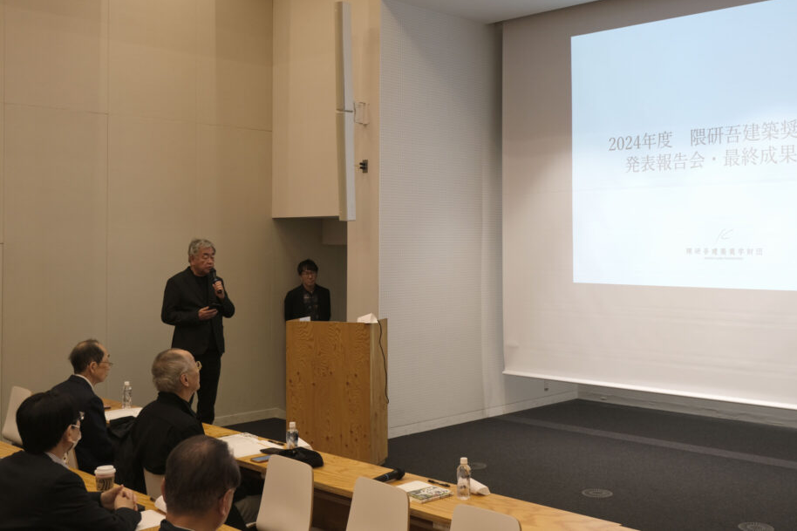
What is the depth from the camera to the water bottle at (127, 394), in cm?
597.6
